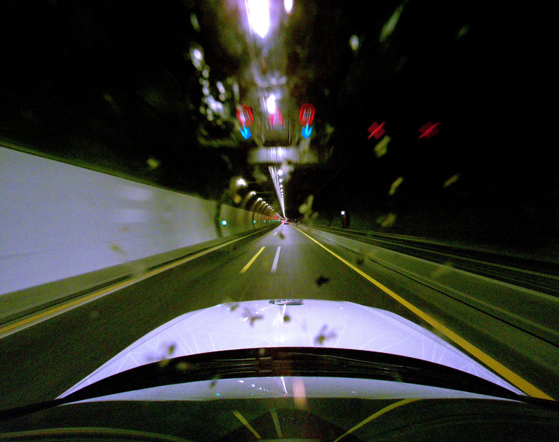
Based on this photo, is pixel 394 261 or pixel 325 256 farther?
pixel 325 256

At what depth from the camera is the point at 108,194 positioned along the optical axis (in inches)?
278

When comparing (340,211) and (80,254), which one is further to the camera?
(340,211)

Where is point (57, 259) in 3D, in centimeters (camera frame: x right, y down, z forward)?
(-579, 100, 537)

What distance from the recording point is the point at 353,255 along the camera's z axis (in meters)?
8.79

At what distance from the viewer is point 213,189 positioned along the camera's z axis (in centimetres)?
1584

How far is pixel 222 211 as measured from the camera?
19667 mm

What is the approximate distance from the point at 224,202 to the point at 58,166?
561 inches

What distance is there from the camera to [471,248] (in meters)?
10.3

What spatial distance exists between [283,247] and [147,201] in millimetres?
6889

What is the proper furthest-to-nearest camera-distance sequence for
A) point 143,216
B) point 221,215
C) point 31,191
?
1. point 221,215
2. point 143,216
3. point 31,191

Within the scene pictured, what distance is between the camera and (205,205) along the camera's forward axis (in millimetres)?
15531

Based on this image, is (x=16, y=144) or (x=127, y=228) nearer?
(x=16, y=144)

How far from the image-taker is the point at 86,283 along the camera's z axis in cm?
500

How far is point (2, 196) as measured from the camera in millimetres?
4439

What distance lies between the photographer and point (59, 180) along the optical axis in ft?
18.0

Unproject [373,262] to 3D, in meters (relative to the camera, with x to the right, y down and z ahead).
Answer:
(3.19, 1.49, 7.39)

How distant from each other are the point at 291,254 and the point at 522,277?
7.04m

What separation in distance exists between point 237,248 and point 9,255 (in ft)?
26.1

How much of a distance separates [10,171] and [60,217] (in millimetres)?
1447

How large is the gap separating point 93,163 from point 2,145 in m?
1.97

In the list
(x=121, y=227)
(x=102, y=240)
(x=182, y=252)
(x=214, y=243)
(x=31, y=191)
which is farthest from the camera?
(x=214, y=243)

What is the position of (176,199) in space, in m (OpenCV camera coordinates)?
(-5.78, -1.08, 11.30)
